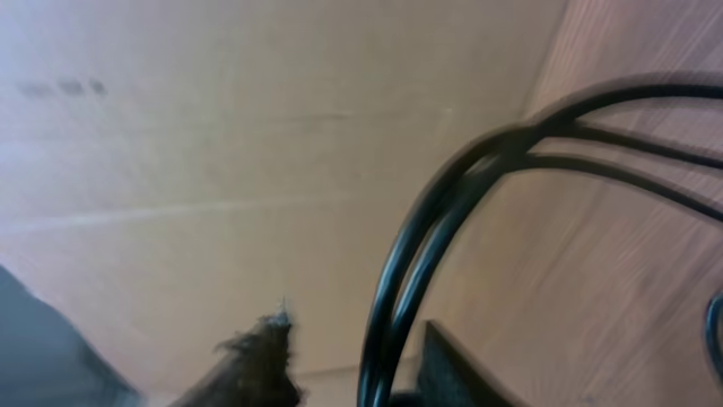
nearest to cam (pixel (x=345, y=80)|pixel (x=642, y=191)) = pixel (x=642, y=191)
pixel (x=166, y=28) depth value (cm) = 35.2
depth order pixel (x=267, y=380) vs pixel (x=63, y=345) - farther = pixel (x=63, y=345)
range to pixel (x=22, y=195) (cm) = 45.0
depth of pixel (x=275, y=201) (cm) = 54.1
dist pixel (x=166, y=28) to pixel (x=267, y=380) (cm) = 38.5
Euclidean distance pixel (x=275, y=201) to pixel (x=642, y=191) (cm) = 43.9
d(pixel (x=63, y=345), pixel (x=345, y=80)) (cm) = 394.4
